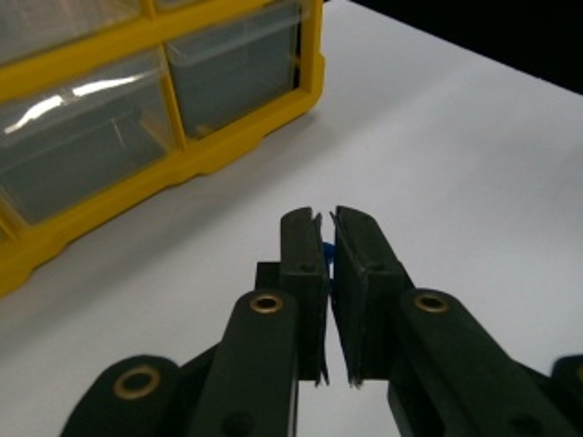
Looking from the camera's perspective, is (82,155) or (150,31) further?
(82,155)

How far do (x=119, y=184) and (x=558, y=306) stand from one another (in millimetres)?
289

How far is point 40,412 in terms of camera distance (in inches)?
7.72

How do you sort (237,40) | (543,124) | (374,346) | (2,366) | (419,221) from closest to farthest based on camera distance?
(374,346) < (2,366) < (237,40) < (419,221) < (543,124)

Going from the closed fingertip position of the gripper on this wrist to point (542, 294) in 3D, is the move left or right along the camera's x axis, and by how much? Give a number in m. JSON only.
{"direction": "right", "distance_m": 0.147}

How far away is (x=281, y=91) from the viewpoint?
0.331 m

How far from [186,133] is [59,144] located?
0.282 feet

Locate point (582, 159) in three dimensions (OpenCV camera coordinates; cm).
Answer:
(23.6, -4.8, 32.4)

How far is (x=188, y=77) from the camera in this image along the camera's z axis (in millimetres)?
257

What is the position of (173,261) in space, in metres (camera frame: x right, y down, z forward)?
(-0.076, 0.028, 0.255)

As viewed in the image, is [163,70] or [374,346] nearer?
[374,346]

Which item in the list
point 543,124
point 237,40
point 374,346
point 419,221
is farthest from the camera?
point 543,124

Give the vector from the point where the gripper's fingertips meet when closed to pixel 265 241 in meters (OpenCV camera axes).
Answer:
(-0.025, 0.008, 0.154)

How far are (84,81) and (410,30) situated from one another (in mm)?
388

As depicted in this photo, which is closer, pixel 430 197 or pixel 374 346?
pixel 374 346

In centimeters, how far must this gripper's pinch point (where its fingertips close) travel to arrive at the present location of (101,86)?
16.5

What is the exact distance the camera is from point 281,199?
0.292m

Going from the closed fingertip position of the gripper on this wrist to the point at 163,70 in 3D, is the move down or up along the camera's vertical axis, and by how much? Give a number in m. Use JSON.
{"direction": "up", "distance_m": 0.095}

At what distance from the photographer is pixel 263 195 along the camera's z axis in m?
0.293

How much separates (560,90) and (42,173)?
0.445 meters

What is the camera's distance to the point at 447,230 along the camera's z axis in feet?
0.907

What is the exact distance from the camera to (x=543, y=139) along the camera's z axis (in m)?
0.339

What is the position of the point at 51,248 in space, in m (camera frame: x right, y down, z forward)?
(-0.150, 0.019, 0.242)

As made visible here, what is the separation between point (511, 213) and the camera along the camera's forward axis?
28.6cm

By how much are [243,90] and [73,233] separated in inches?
6.19

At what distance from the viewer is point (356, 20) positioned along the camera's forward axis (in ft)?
1.561

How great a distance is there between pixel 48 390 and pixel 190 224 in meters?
0.125
